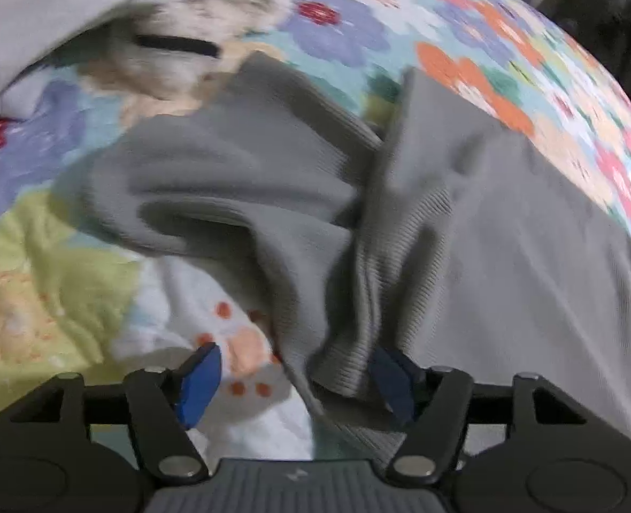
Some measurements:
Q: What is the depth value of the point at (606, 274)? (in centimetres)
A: 31.3 centimetres.
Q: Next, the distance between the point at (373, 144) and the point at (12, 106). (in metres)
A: 0.214 metres.
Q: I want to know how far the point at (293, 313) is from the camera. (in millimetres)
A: 174 millimetres.
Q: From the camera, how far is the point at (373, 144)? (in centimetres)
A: 23.9 centimetres.
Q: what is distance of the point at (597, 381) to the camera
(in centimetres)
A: 24.1 centimetres.
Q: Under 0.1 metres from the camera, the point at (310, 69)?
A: No.
